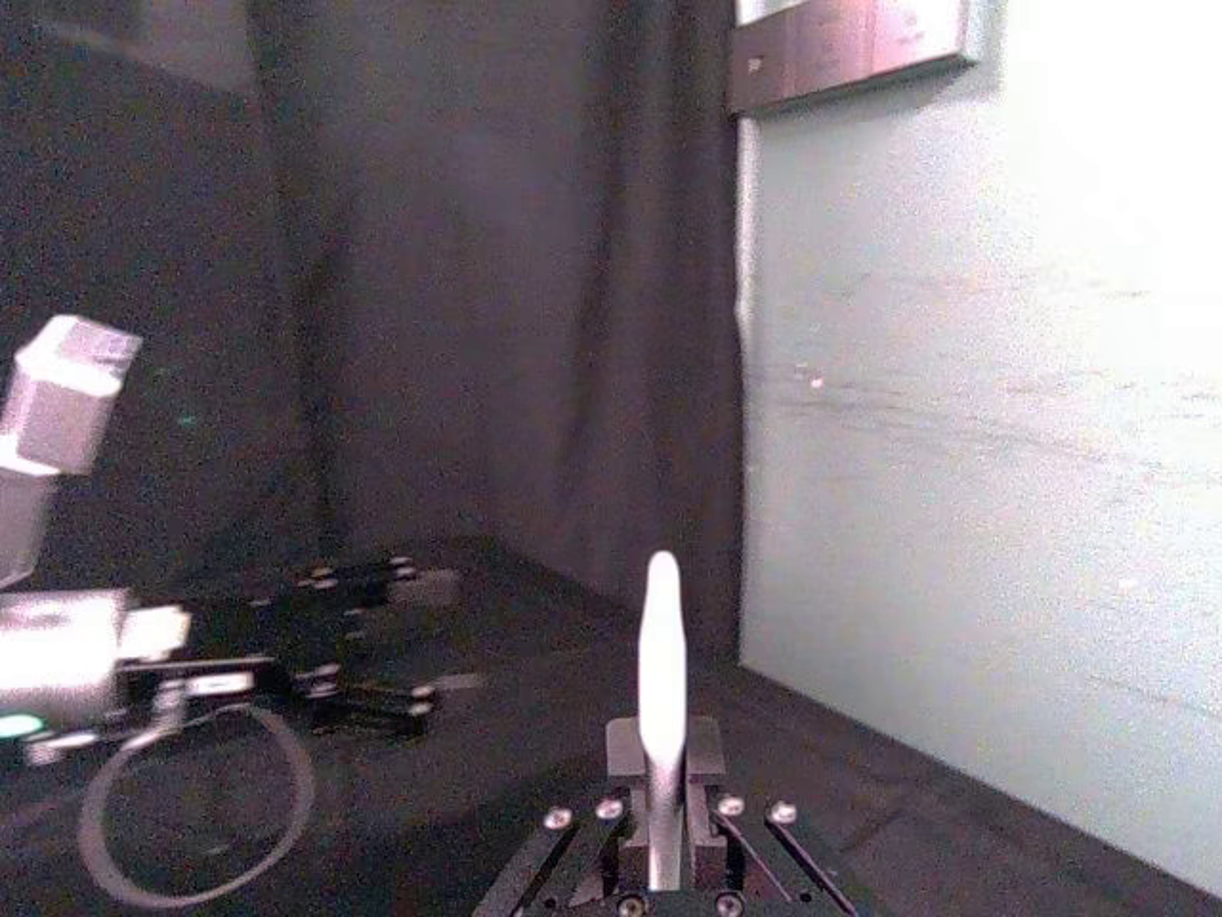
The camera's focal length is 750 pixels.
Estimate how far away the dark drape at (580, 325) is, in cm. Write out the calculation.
Real size ≈ 47.3 cm
Edges: (301, 331), (734, 322)
Size in pixels = √((734 − 301)² + (331 − 322)²) = 433 px
Distance from the camera = focal length × real size ÷ size in pixels = 750 × 47.3 ÷ 433 = 81.9 cm
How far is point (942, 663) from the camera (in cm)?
76.7
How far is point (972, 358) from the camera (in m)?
0.70
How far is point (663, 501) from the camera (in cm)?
93.3
